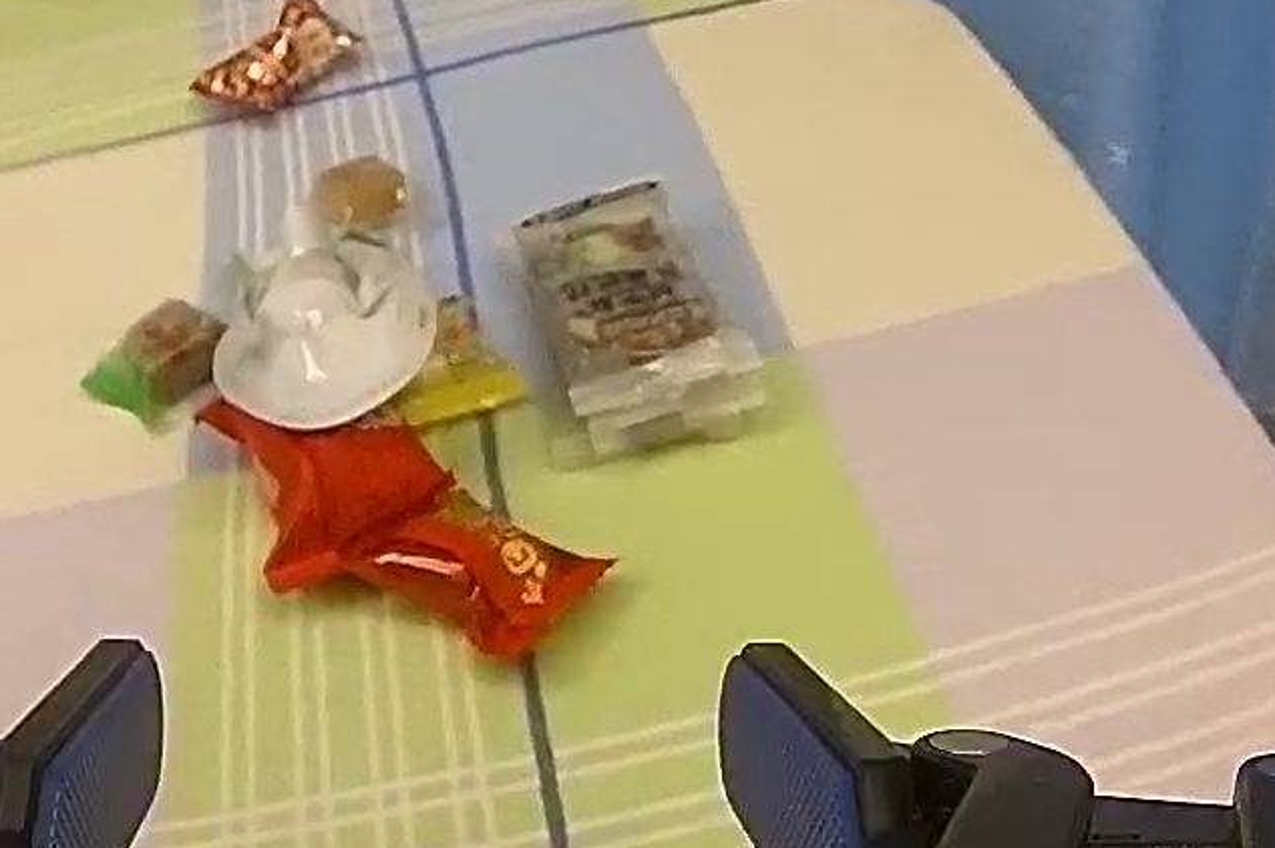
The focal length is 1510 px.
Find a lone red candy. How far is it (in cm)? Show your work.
Pixel: (272, 57)
Edges: (226, 109), (332, 17)
Size in the image = √((332 - 226)² + (109 - 17)²) = 140 px
Real size ≈ 4.7 cm
Distance = focal length · real size / size in the image = 1510 · 4.7 / 140 = 50.7 cm
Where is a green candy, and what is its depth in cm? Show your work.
Pixel: (147, 358)
Edges: (120, 408), (210, 311)
Size in the image = √((210 - 120)² + (408 - 311)²) = 132 px
Real size ≈ 3.5 cm
Distance = focal length · real size / size in the image = 1510 · 3.5 / 132 = 40.0 cm
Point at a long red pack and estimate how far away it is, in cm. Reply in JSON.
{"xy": [423, 517], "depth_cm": 30.9}
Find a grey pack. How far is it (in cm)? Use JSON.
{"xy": [632, 334], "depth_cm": 33.8}
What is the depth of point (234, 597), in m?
0.32
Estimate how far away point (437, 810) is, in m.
0.27
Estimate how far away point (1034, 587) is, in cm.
28.7
